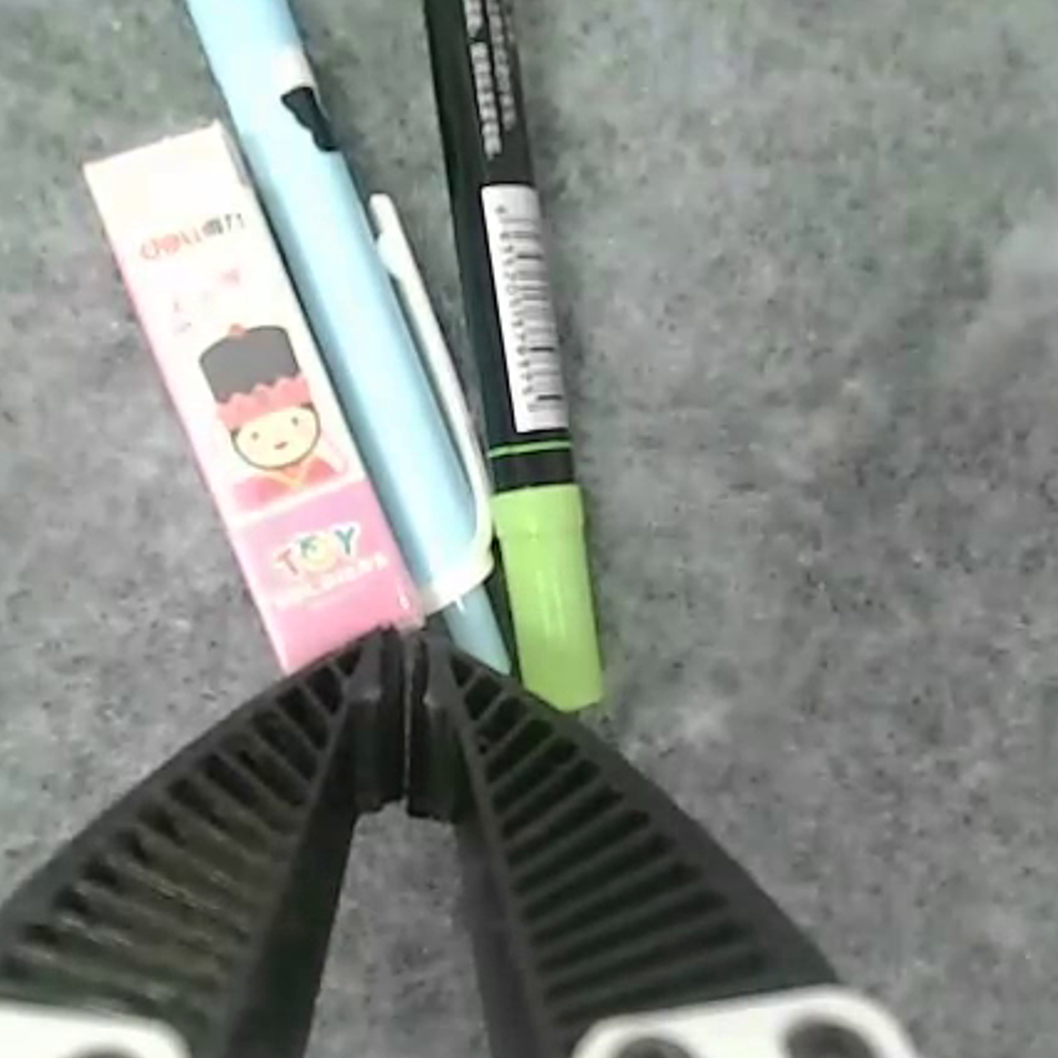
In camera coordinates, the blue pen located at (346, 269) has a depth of 12.8 cm.
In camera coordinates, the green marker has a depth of 12.7 cm.
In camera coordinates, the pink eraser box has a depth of 12.1 cm.
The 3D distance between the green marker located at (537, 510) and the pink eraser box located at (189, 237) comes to 4.8 cm.
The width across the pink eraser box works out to 1.6 cm.
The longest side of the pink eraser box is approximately 5.8 cm.
